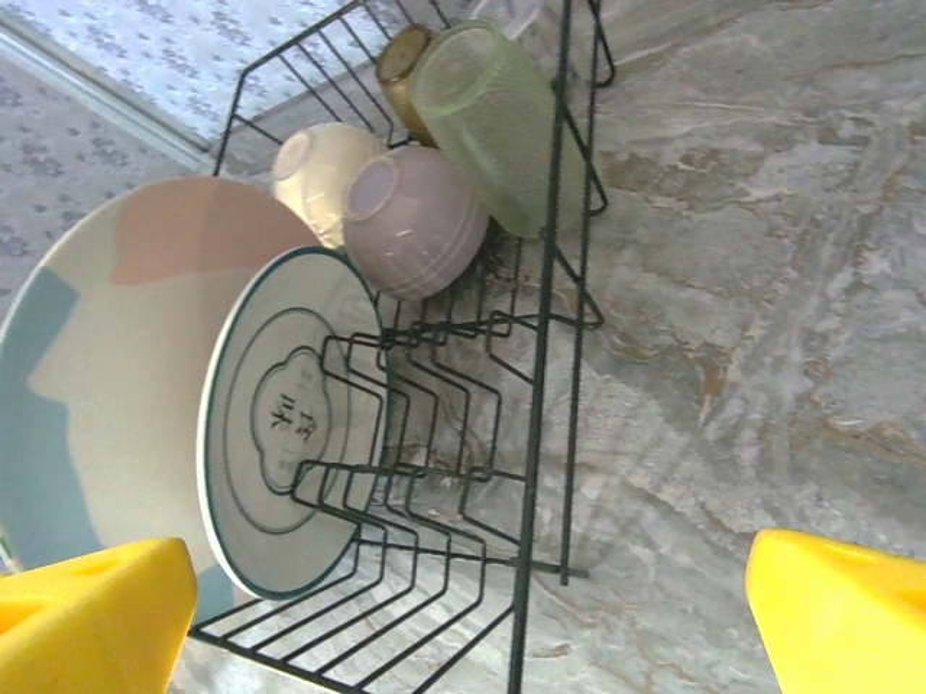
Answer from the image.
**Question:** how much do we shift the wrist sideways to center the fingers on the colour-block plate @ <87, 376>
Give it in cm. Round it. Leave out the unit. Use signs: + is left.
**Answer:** 17

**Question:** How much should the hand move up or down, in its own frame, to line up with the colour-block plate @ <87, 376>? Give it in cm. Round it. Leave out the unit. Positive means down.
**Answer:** 5

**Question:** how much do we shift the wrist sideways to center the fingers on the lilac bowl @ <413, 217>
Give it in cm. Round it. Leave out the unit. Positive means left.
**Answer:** 3

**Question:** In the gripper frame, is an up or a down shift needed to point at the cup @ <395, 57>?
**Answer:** up

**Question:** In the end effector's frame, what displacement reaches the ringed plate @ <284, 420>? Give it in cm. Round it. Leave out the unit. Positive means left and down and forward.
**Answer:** 10, 10, 21

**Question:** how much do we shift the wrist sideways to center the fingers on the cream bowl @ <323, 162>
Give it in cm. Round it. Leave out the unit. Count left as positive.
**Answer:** 11

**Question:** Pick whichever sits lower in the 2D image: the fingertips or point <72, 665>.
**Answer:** point <72, 665>

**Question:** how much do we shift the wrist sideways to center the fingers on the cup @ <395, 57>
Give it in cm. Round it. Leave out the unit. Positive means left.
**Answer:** 5

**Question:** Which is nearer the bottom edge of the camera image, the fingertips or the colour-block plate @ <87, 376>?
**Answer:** the fingertips

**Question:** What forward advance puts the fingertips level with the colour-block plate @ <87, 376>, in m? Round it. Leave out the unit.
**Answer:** 0.15

